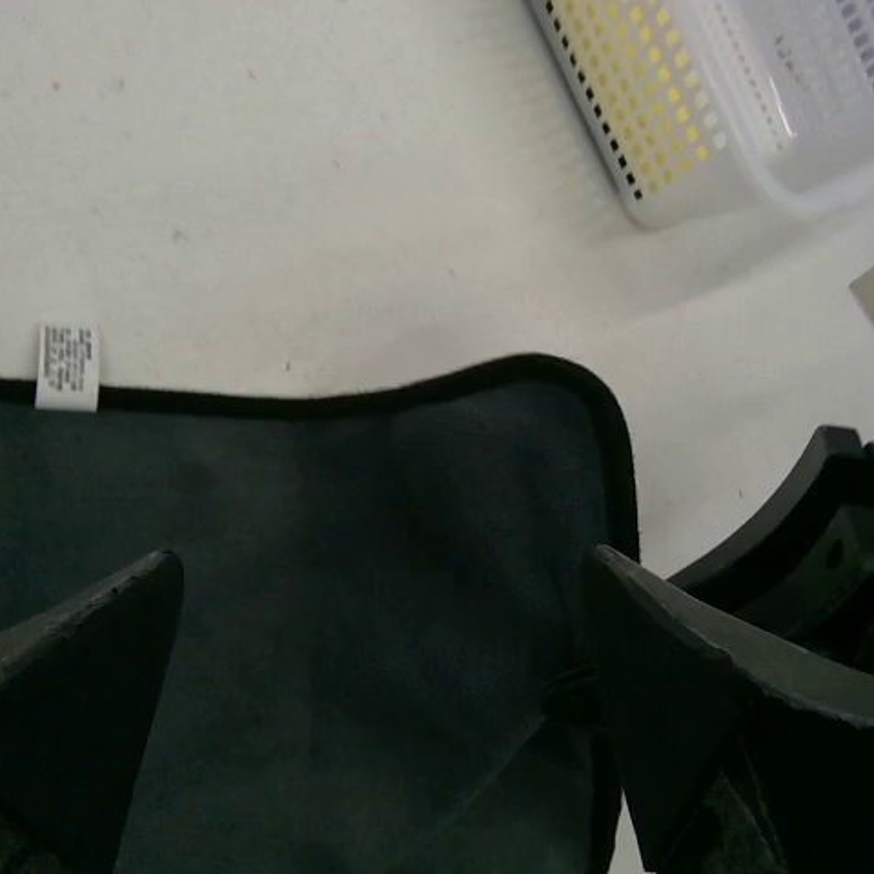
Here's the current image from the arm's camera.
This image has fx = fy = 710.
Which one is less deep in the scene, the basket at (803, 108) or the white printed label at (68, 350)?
the white printed label

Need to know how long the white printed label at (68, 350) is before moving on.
3.2 centimeters

